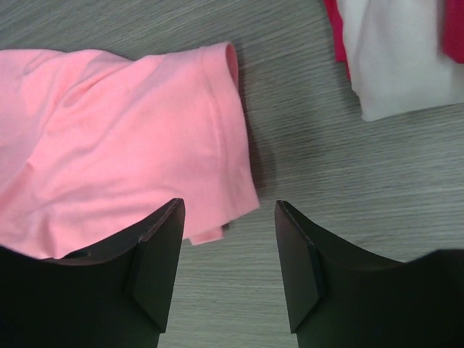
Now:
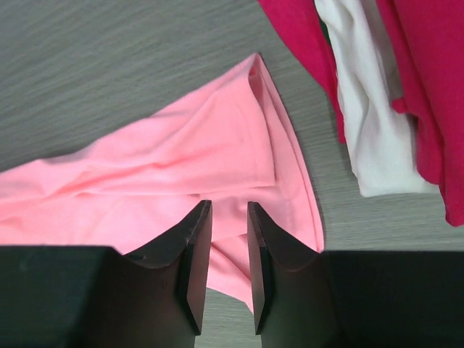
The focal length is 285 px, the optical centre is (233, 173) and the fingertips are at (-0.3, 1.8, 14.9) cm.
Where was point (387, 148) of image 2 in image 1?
[403, 22]
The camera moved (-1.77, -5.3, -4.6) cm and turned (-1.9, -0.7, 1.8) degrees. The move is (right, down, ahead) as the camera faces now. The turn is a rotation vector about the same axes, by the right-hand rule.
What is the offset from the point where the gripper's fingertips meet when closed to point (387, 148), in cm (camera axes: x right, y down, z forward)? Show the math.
Match in image 1: (403, 22)
Lens distortion: small
Without the rotation = (403, 22) rotated by (1.9, 0.7, -1.8) degrees = (406, 3)
Parallax in y = 3 - 148 = -145 px
Pixels from centre = 3 - 173 = -170 px
Depth = (focal length · move down - pixels from centre · move ahead) / parallax = (285 · (-5.3) - (-170) · (-4.6)) / (-145) = (-1510.5 - 782) / (-145) = -2292.5 / (-145) = 15.8 cm
Right of the camera ≈ 8.7 cm
Down from the camera ≈ -1.4 cm
From the fingertips = (right, down, depth) - fingertips = (8.7, -1.4, 15.8) - (-0.3, 1.8, 14.9) = (9.0, -3.2, 0.9) cm
Is that point where the fingertips would close? no
